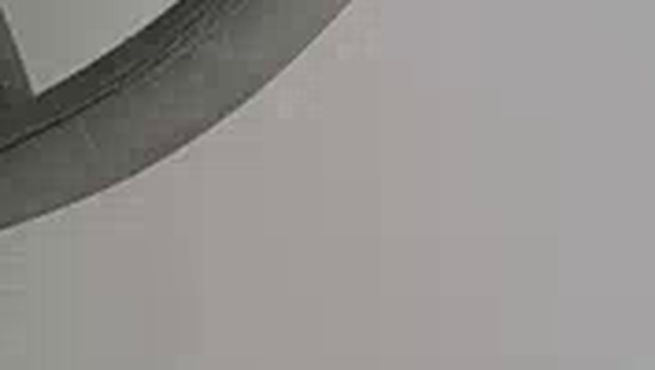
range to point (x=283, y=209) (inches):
15
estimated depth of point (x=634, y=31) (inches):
16
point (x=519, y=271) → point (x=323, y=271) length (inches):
4
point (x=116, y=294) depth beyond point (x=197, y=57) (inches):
10
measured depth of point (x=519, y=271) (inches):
16
